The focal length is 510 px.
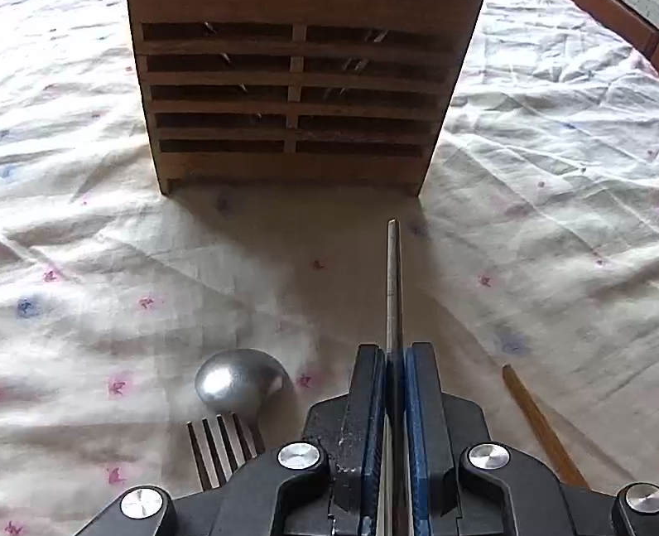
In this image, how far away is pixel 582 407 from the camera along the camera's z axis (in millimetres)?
203

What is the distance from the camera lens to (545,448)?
191 mm

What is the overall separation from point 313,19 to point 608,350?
0.672 feet

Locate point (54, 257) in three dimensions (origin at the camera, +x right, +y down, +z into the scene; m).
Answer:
(-0.135, -0.003, 0.224)

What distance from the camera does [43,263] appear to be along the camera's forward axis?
0.22 m

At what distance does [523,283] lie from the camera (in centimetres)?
24.4

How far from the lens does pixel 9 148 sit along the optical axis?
0.866 feet

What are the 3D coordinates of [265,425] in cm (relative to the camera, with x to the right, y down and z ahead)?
(-2.5, 6.0, 19.0)

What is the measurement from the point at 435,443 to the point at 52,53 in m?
0.39

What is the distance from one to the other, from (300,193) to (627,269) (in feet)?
0.61

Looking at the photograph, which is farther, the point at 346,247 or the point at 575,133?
the point at 575,133

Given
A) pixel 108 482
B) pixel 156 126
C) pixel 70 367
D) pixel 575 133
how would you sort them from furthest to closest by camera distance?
pixel 575 133 → pixel 156 126 → pixel 70 367 → pixel 108 482

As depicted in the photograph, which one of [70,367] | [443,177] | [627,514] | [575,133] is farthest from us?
[575,133]

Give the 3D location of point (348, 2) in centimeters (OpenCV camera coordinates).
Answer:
(0.5, -10.4, 18.2)

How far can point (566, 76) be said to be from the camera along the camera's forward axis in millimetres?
377

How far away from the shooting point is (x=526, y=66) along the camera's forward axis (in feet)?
1.24

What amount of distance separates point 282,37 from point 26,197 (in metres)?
0.17

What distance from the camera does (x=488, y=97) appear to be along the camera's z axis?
1.114 ft

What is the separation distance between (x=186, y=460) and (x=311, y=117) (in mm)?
160

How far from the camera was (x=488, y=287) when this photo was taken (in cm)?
24.0

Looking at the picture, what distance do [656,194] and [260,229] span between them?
0.26 metres

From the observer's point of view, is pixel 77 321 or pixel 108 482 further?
pixel 77 321

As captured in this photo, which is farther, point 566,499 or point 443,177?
point 443,177
